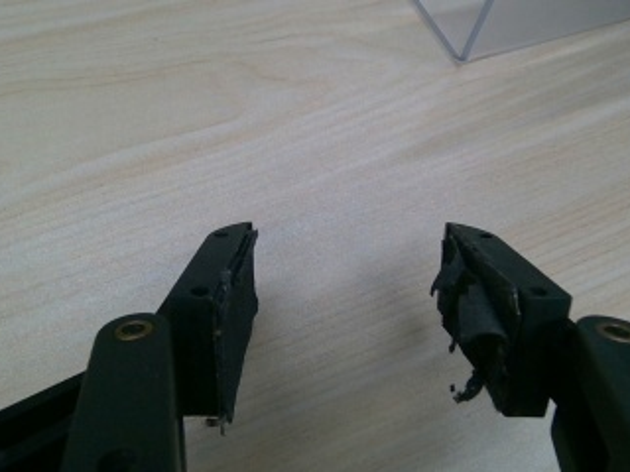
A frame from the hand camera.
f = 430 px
Q1. the spot at pixel (217, 46) or the spot at pixel (619, 272) nearer to camera
Format: JSON
A1. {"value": "spot at pixel (619, 272)"}

Q2. Which is farther away in this picture, the spot at pixel (552, 225) or the spot at pixel (345, 431)? Format: JSON
A2. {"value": "spot at pixel (552, 225)"}

Q3. Please report the distance between the lens and the spot at pixel (506, 152). Report lengths in inches. Format: JSON
A3. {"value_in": 5.9}

Q4. What is the Euclidean distance between the spot at pixel (619, 272) and the spot at pixel (552, 225) (inches)? Format: JSON
A4. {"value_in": 0.9}

Q5. How far off is the spot at pixel (32, 156) from whoever took this picture (inches)? Format: JSON
A5. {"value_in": 5.5}

Q6. What distance separates the spot at pixel (10, 146) from the camera (inches)? Format: JSON
A6. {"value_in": 5.5}

